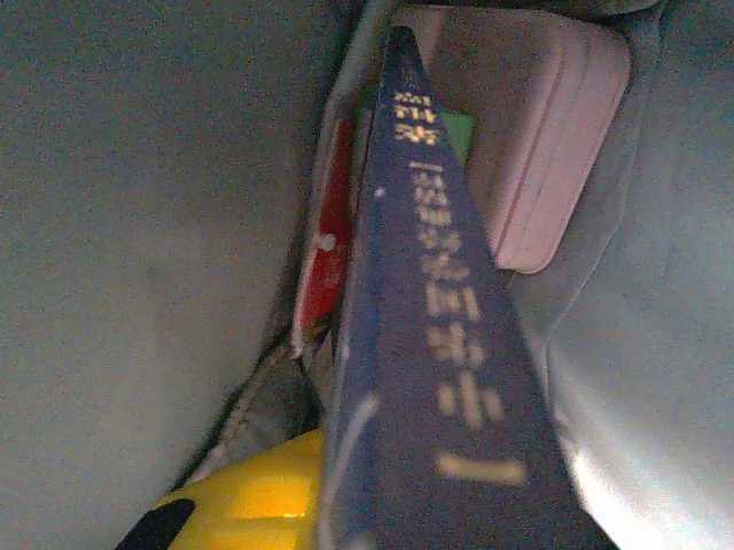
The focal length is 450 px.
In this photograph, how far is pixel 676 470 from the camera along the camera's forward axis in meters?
0.194

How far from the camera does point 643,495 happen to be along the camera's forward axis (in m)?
0.204

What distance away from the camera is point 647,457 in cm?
20.4

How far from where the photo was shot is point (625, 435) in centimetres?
21.2

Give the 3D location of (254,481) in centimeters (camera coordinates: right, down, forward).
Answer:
(-1.7, 3.1, 6.8)

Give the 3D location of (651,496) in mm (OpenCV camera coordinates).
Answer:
(129, 98, 202)

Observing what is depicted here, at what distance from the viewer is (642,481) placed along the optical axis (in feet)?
0.673

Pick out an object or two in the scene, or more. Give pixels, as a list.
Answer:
- blue book (442,344)
- pink case (539,138)

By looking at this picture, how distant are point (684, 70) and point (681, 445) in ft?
0.503

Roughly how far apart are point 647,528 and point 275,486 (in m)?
0.211

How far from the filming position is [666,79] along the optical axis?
0.175 m

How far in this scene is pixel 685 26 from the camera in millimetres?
165

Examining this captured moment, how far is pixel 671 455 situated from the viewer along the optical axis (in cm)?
19.6
